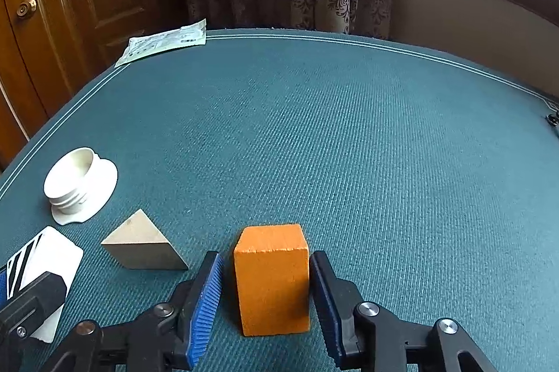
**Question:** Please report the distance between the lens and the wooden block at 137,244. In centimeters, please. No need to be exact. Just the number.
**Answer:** 11

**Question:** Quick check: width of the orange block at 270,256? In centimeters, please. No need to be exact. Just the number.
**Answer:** 3

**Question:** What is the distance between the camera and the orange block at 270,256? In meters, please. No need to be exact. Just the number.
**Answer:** 0.10

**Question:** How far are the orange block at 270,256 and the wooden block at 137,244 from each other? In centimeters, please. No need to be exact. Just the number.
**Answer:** 6

